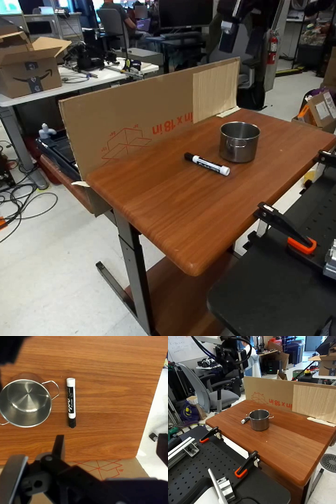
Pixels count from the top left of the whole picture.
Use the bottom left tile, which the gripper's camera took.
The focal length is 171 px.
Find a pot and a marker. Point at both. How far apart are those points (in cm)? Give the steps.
Pot: pixel (25, 406), depth ~ 38.0 cm
Marker: pixel (71, 402), depth ~ 37.8 cm
Difference in the image plane ~ 10.2 cm
Depth difference = 38.0 - 37.8 = 0.2 cm
Distance = sqrt(difference in the image plane**2 + depth difference**2) = sqrt(10.2**2 + 0.2**2) = 10.2 cm
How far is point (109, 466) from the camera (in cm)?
48.3
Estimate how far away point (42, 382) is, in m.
0.355
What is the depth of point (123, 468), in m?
0.483
